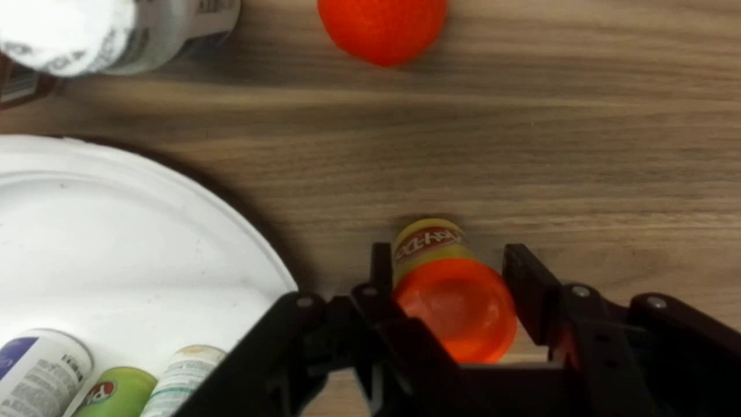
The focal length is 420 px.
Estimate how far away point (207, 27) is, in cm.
13.4
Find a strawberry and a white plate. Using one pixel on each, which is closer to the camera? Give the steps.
Strawberry: at (384, 29), depth ≈ 13.2 cm
White plate: at (144, 243), depth ≈ 21.6 cm
Comparison: 13.2 < 21.6
Closer to the camera: strawberry
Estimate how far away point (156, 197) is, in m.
0.185
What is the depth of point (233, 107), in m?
0.187
